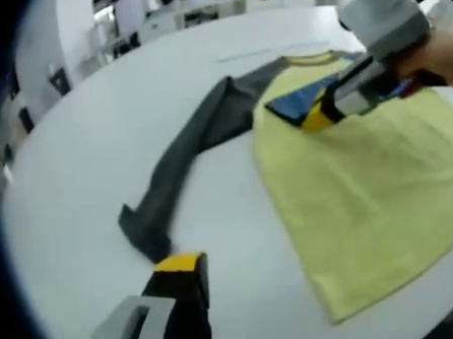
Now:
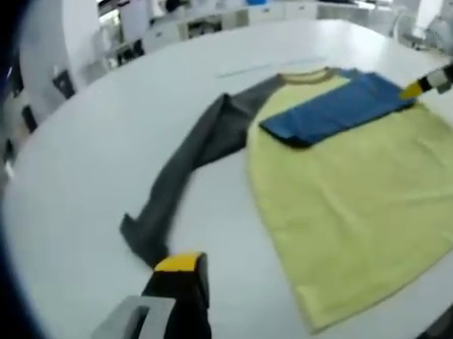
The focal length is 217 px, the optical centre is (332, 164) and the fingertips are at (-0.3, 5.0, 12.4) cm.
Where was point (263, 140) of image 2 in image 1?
[270, 121]
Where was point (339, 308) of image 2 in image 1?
[359, 296]
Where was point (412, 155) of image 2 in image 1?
[422, 137]
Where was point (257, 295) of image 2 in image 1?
[270, 285]
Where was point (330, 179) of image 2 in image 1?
[342, 160]
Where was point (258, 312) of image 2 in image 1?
[271, 303]
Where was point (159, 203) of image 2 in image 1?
[160, 192]
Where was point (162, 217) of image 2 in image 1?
[163, 206]
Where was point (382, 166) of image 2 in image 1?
[393, 148]
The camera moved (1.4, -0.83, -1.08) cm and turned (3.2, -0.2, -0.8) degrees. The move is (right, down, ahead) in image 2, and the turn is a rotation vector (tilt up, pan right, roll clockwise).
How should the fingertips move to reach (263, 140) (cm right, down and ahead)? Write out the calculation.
Match in image 1: (270, 121)
Lens distortion: small
Corrected for the turn = (270, 121) rotated by (-3.2, 0.2, 0.8) degrees = (272, 133)
Shift in x = 272 - 263 = 9 px, too small to triangulate
Depth by eye ≈ 28.3 cm
Right of the camera ≈ -9.4 cm
Down from the camera ≈ -3.3 cm
From the fingertips = (right, down, depth) - fingertips = (-9.4, -3.3, 28.3) - (-0.3, 5.0, 12.4) = (-9.1, -8.3, 15.9) cm
Between the fingers? no
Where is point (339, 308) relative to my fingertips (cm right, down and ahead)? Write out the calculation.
Match in image 1: (359, 296)
Lens distortion: too large to triangulate
Depth by eye ≈ 15.5 cm
Right of the camera ≈ 0.6 cm
Down from the camera ≈ 12.2 cm
From the fingertips = (right, down, depth) - fingertips = (0.6, 12.2, 15.5) - (-0.3, 5.0, 12.4) = (0.9, 7.2, 3.1) cm
Between the fingers? no
